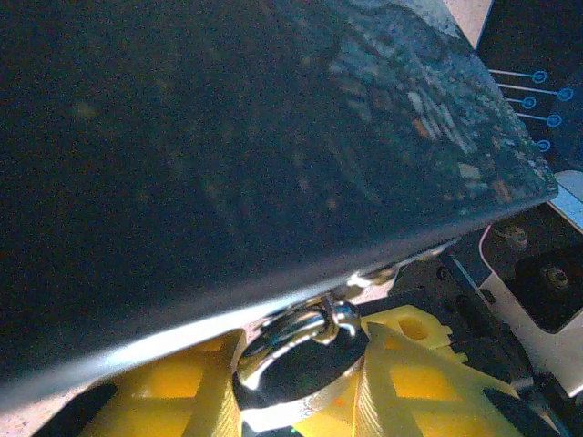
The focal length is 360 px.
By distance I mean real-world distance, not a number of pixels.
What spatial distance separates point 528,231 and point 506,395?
8.3 centimetres

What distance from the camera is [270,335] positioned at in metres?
0.071

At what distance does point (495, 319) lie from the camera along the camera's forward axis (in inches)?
5.94

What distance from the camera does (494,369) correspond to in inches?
5.14

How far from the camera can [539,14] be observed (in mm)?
505

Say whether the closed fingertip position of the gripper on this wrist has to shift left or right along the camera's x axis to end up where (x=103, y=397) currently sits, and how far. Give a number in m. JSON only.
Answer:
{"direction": "left", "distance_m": 0.033}

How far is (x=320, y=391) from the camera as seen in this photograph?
0.238ft

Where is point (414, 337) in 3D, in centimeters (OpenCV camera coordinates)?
(5.0, 4.8, 14.2)

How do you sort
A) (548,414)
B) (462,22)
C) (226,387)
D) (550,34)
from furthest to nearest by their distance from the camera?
(550,34), (462,22), (548,414), (226,387)

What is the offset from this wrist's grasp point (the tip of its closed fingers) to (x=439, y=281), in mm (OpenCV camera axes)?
(69, -4, 74)

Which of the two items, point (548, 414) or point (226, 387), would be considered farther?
point (548, 414)

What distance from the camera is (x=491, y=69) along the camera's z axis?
0.548 meters

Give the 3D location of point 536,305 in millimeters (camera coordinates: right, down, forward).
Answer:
(88, 31, 126)

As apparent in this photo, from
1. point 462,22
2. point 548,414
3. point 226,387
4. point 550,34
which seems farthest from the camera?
point 550,34

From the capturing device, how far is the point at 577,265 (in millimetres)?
110

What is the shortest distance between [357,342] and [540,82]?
1.974 ft

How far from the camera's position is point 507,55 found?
53.2cm

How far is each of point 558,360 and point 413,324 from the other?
0.053 m

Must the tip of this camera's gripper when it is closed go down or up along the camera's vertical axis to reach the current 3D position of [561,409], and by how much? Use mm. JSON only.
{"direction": "down", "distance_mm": 37}

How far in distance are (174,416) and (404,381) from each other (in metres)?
0.044

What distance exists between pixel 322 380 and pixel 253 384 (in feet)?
0.045

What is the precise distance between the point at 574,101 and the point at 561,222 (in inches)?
20.47

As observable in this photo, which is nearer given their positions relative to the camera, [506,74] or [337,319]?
[337,319]

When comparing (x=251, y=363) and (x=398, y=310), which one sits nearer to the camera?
(x=251, y=363)

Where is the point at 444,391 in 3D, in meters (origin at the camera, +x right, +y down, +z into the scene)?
(0.028, 0.031, 0.064)

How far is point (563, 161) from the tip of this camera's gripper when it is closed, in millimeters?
581

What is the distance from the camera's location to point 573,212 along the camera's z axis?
4.27 inches
